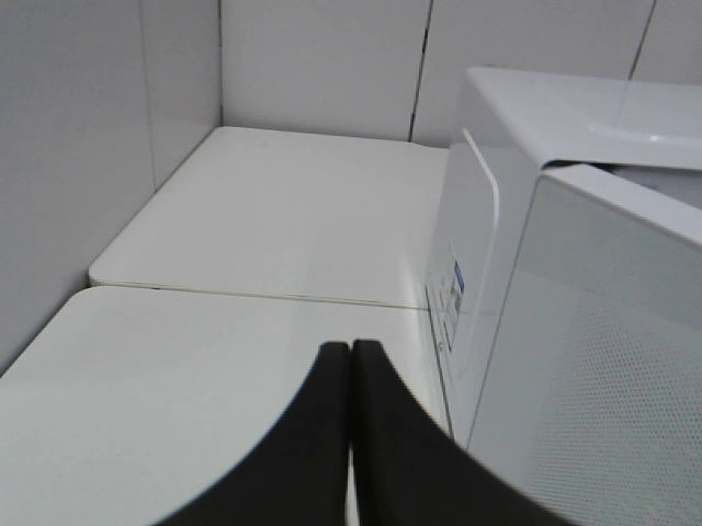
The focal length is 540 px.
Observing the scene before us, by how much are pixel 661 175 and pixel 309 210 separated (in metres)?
0.525

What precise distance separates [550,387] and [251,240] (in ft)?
1.526

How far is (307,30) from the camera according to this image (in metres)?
0.930

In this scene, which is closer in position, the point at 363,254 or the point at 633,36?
the point at 363,254

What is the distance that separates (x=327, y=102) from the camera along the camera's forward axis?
98.9 centimetres

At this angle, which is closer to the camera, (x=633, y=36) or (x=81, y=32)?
(x=81, y=32)

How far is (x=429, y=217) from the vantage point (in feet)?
2.540

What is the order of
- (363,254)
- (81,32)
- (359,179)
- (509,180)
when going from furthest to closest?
(359,179) > (363,254) > (81,32) > (509,180)

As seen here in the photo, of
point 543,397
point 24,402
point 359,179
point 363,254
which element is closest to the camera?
point 543,397

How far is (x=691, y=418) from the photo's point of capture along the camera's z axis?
0.214m

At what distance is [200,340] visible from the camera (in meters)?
0.508

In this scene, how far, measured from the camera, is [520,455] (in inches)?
12.07

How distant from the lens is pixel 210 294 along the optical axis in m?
0.574

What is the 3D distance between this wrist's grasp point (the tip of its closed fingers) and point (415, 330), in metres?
0.435

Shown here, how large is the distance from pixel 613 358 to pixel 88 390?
38.8cm

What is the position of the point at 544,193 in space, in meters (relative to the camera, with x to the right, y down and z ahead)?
(0.095, -0.022, 0.263)

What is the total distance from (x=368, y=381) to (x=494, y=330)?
22.9 centimetres

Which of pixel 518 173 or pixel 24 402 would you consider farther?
pixel 24 402

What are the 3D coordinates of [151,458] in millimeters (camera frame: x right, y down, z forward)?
(-139, 155, 386)

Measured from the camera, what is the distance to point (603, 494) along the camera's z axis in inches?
10.15

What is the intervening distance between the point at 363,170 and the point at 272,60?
26.5 cm

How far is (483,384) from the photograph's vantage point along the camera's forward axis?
12.82 inches

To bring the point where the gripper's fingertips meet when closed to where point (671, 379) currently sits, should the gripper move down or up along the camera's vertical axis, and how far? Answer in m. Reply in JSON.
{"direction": "down", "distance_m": 0.025}

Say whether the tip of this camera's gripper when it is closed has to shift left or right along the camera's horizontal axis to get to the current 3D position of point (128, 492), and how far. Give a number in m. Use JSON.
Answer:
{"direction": "left", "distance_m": 0.145}

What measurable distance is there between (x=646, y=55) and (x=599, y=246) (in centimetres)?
82.7

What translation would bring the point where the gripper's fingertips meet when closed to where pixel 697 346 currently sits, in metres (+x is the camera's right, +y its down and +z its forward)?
(0.132, 0.009, 0.087)

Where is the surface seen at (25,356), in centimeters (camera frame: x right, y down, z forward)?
(-27.7, 10.1, 46.9)
